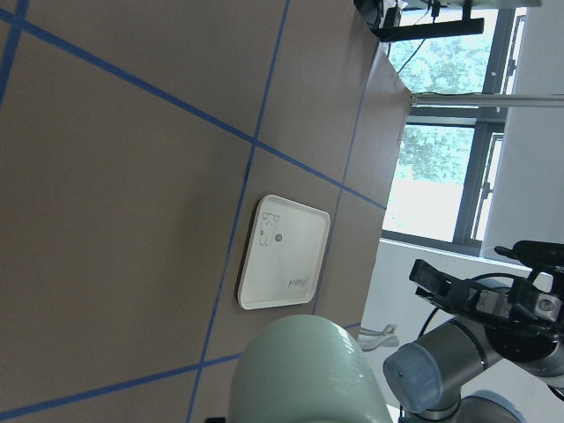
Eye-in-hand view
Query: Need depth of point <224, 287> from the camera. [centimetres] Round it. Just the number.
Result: 71
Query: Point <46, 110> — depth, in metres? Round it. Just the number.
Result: 0.42
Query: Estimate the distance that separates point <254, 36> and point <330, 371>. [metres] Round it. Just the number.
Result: 0.63
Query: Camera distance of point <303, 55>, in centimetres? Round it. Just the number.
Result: 79
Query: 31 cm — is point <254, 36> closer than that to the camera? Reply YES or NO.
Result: NO
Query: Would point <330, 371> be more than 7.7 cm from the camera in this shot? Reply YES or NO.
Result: YES
